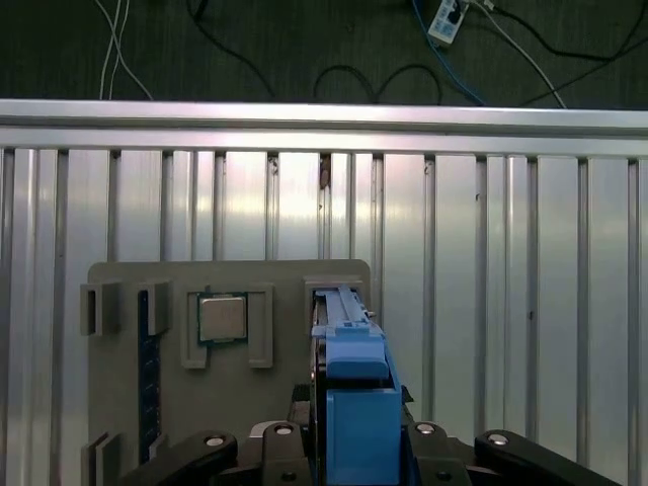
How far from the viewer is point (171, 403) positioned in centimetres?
29.1

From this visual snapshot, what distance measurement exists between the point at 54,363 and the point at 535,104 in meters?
1.31

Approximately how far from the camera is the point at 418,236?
1.007ft

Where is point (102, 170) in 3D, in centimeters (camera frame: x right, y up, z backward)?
(-16.7, 5.9, -30.4)

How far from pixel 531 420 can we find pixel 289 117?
11.67 inches

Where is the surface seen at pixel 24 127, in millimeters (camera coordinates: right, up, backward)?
(-226, 92, -303)

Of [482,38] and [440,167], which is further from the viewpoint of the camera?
[482,38]

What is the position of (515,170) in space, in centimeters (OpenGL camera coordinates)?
(15.0, 6.0, -30.9)

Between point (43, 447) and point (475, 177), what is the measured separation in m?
0.39

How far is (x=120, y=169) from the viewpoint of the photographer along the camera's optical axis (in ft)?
1.01

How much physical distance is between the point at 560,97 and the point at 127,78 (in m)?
1.27

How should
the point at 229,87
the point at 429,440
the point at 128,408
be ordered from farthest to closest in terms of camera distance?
1. the point at 229,87
2. the point at 128,408
3. the point at 429,440

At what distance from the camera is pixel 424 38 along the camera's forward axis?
45.75 inches

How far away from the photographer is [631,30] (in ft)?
3.89

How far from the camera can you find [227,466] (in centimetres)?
10.3

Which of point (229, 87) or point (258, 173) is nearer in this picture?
point (258, 173)

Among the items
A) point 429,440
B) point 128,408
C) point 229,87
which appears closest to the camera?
point 429,440

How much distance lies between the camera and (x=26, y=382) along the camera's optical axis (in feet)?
0.98

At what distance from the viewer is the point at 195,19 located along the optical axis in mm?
1157

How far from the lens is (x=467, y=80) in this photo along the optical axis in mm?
1166

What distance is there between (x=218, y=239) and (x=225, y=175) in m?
0.05

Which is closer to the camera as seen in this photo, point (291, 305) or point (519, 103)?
point (291, 305)

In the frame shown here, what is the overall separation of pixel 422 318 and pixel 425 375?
0.04 m
